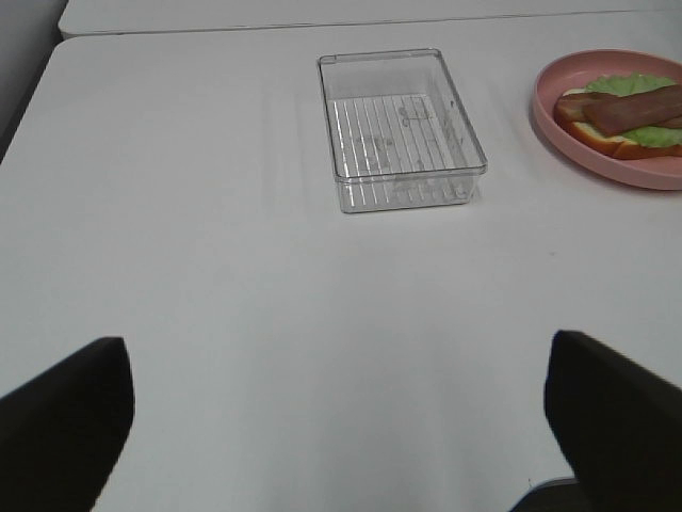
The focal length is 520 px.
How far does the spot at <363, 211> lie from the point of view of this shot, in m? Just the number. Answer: 0.481
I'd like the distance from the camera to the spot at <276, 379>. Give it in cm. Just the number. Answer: 37.6
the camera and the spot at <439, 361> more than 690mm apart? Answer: no
